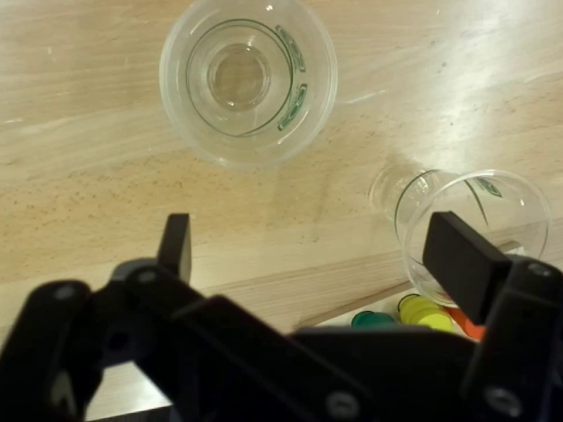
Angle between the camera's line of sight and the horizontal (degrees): 69
